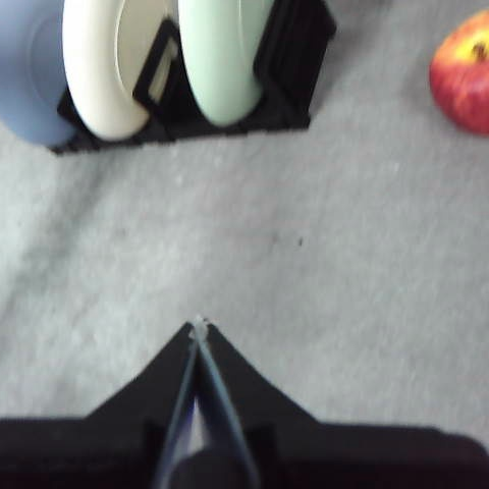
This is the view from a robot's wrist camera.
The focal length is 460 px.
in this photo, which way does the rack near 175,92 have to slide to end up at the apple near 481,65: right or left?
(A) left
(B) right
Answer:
(B) right
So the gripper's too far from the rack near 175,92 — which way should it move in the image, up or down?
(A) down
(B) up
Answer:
(B) up
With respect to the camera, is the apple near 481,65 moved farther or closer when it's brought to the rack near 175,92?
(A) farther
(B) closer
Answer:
(A) farther
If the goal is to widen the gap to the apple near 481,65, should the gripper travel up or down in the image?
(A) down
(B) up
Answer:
(A) down
